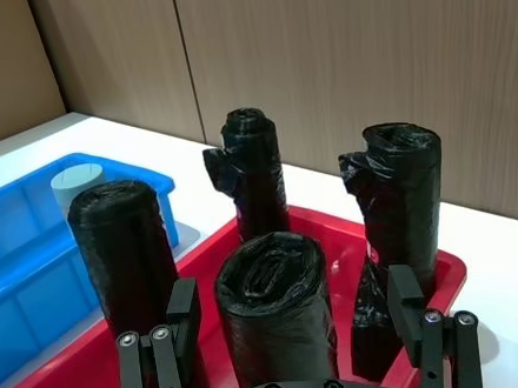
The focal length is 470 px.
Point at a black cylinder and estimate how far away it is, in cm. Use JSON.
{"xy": [273, 294], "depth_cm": 16.7}
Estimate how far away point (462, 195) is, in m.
0.472
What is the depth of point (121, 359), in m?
0.130
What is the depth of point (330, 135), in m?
0.547
